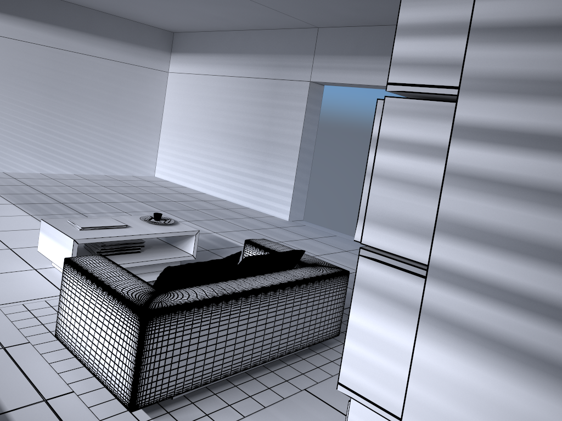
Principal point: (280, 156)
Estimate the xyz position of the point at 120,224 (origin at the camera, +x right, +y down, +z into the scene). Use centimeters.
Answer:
(-141, 60, 425)

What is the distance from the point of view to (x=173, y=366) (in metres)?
2.36

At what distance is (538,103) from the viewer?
0.87 m

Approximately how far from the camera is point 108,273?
8.61 feet

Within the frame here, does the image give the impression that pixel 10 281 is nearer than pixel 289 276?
No

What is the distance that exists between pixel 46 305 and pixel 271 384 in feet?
5.62

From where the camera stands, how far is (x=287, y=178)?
25.3 feet

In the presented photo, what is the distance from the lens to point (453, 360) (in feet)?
3.13

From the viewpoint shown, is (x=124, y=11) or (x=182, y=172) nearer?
(x=124, y=11)

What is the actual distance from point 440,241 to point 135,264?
3579 millimetres

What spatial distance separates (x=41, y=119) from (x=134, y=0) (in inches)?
109

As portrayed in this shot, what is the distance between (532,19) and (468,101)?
0.18 m

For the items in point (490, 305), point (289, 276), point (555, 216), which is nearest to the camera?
point (555, 216)

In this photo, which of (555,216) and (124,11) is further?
(124,11)

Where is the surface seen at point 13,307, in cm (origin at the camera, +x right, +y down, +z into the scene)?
(-180, 102, 327)

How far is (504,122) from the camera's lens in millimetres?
913

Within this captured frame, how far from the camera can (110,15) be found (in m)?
9.05

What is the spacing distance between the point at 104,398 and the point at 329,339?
1.52 metres

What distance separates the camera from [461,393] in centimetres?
94

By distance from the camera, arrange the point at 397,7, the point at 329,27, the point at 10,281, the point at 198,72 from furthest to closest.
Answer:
the point at 198,72 → the point at 329,27 → the point at 397,7 → the point at 10,281

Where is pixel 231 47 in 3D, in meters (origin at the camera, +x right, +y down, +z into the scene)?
(-0.91, -1.99, 8.83)

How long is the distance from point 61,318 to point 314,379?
5.02 ft

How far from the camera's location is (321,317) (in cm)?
322
